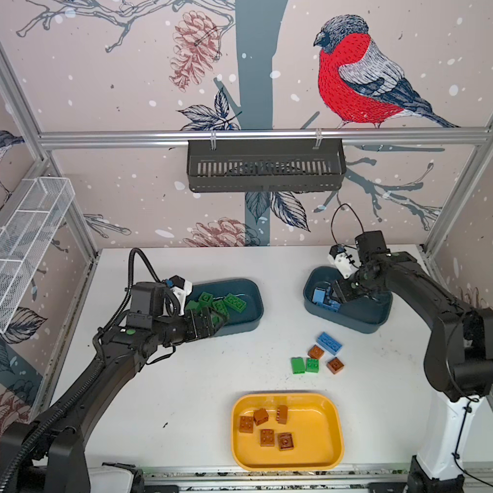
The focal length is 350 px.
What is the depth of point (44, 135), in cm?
96.2
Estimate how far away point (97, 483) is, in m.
0.533
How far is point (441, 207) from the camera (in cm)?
116.1
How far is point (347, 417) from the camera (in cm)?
87.2
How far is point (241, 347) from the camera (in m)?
1.000
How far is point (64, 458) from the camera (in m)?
0.407
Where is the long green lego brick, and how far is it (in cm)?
(233, 300), 108.6 cm
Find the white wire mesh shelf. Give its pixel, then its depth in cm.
(8, 256), 80.0 cm
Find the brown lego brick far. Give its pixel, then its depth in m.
(334, 365), 0.946 m
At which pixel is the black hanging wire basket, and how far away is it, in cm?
(213, 164), 97.7 cm
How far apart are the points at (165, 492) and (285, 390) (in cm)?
36.1
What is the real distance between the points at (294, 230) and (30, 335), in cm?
87.0
